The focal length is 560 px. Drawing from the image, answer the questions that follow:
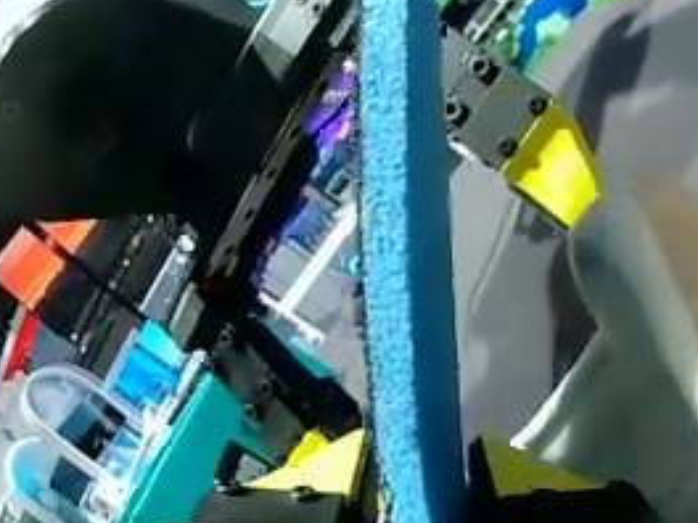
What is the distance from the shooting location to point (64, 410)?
5.062m

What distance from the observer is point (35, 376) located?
5088mm

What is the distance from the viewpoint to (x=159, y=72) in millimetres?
136

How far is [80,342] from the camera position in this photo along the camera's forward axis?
609.2 centimetres

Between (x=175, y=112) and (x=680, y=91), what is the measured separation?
33.3 centimetres

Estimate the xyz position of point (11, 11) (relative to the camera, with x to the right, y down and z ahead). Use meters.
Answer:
(-0.081, -0.055, 0.103)

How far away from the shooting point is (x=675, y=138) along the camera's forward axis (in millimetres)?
297

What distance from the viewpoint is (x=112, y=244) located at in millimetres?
6470

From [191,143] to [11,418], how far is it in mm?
6475

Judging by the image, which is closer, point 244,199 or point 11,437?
point 244,199

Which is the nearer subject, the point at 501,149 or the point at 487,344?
the point at 501,149

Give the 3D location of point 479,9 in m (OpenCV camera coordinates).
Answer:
(0.519, -1.057, 2.127)

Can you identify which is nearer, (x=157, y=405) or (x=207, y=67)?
(x=207, y=67)

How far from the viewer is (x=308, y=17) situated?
0.438 ft

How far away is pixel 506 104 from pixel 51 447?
20.076 ft

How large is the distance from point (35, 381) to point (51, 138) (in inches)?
237.63

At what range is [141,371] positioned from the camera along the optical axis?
547.2 cm
